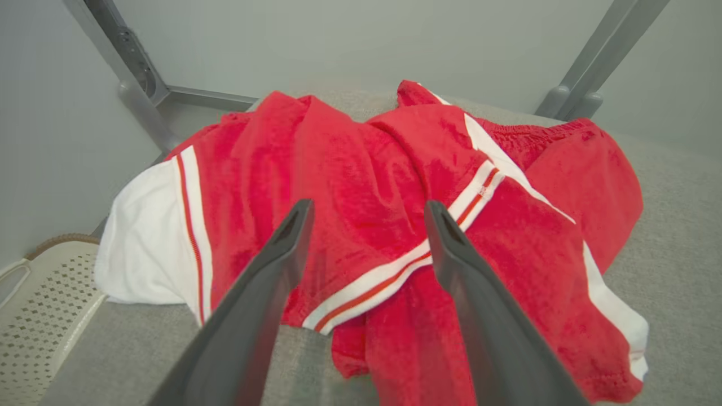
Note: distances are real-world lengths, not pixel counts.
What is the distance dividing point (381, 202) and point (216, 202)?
0.340 feet

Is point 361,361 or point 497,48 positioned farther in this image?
point 497,48

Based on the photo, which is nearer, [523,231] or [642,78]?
[523,231]

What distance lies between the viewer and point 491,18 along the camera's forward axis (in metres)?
0.466

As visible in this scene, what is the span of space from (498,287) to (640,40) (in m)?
0.627

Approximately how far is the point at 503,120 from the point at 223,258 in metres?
0.283

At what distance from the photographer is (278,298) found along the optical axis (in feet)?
0.244

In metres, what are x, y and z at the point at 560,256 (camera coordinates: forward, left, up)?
(0.144, -0.106, -0.034)

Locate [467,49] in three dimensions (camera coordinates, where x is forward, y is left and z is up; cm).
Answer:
(51.8, -20.1, 27.3)

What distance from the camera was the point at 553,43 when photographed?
47.1 cm

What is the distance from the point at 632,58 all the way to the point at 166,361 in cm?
73.8

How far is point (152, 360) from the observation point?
0.157m

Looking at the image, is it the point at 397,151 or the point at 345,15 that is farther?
the point at 345,15

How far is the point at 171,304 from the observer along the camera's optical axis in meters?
0.176

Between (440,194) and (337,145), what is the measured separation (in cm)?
7.0

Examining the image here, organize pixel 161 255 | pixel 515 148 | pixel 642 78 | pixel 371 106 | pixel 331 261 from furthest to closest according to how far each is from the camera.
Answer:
pixel 642 78, pixel 371 106, pixel 515 148, pixel 161 255, pixel 331 261

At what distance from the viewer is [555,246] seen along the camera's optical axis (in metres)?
0.148

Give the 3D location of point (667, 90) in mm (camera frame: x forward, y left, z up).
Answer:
(475, -565, 189)

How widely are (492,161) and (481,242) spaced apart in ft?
0.180

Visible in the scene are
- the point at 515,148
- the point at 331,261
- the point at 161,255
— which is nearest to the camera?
the point at 331,261

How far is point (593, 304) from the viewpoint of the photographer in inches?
5.66

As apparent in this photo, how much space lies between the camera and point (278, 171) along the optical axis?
17.2 cm

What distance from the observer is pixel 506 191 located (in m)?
0.173
